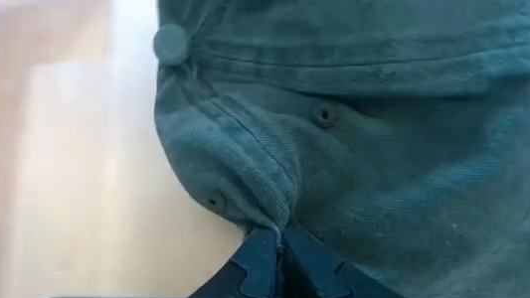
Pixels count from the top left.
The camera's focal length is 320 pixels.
Query: To grasp the top button at [172, 45], what opening width is needed, in m?
Result: roughly 0.014 meters
